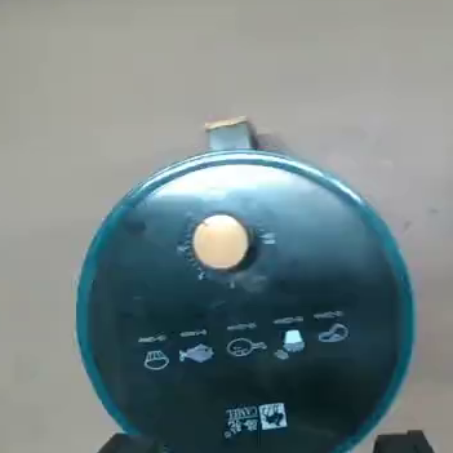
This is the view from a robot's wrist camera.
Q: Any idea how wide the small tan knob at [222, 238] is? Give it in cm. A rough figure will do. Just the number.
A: 3
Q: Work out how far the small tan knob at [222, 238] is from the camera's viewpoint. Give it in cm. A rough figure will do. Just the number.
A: 28
